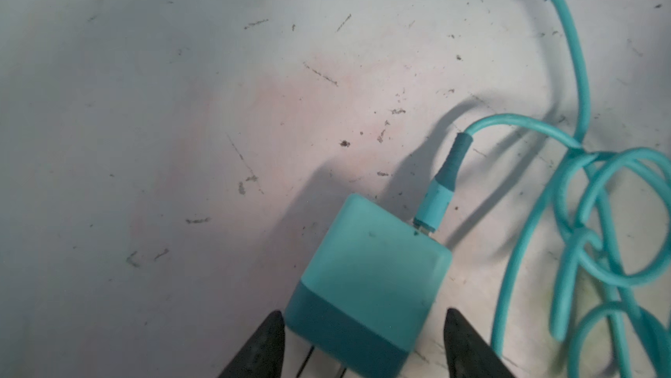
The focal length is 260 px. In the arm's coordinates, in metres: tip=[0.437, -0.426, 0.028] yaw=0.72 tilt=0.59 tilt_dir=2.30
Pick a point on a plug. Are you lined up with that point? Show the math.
Plug: pixel (364, 279)
Spot straight below the gripper: (359, 322)
Gap right in the picture ≈ 0.002 m
Gap up in the picture ≈ 0.016 m
Picture right, in the arm's axes = (cos(yaw), sin(yaw)) = (cos(0.72), sin(0.72)) = (0.752, 0.659)
Picture up, in the arm's axes = (-sin(yaw), cos(yaw)) = (-0.659, 0.752)
Move = gap right * picture right + gap up * picture up = 0.002 * (0.752, 0.659) + 0.016 * (-0.659, 0.752) = (-0.009, 0.013) m
New position = tip + move = (0.437, -0.426) + (-0.009, 0.013) = (0.428, -0.413) m
Length of the move = sqrt((-0.009)^2 + 0.013^2) = 0.016 m
Lined up (within 0.02 m)? 0.016 < 0.02, so yes
